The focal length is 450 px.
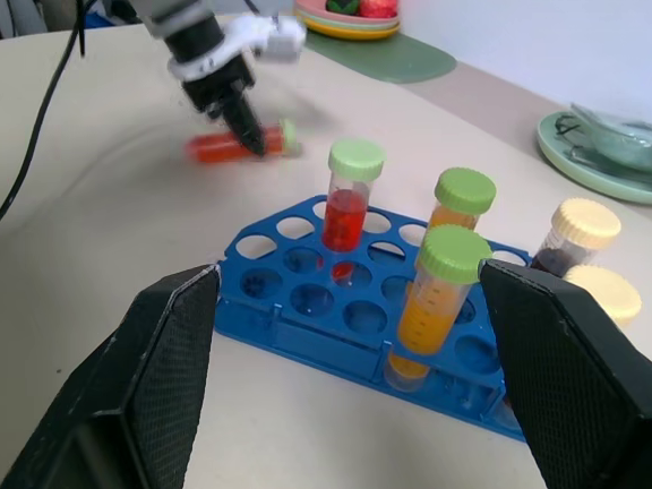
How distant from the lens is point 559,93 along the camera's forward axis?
0.670 m

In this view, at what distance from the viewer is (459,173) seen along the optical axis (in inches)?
10.76

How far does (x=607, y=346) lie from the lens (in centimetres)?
6.6

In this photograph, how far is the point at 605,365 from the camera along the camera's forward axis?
6.3cm

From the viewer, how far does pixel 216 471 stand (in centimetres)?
23.5

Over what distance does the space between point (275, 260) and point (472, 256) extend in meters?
0.132

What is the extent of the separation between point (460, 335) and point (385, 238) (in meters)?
0.091

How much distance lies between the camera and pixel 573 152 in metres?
0.536

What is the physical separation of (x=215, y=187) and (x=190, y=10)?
0.147 meters

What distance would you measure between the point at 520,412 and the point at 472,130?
0.545 meters

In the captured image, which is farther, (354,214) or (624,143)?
(624,143)

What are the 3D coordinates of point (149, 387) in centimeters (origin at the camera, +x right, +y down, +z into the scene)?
(-2.5, 2.0, 6.2)

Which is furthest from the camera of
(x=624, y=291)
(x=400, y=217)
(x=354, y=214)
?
(x=400, y=217)

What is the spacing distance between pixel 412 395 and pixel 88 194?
31.7 cm

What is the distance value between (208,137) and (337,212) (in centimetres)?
21.2

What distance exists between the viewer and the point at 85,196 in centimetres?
38.7

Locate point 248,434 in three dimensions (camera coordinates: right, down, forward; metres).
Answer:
(-0.044, 0.108, 0.253)

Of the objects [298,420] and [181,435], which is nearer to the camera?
[181,435]

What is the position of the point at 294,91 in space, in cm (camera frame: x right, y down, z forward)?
(-4.0, -20.2, 59.7)

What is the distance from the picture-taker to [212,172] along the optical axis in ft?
1.426

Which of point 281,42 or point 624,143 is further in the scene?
point 624,143

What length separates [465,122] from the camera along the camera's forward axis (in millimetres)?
591

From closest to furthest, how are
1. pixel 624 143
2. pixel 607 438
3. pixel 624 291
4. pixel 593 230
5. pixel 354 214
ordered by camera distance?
pixel 607 438 → pixel 624 291 → pixel 593 230 → pixel 354 214 → pixel 624 143
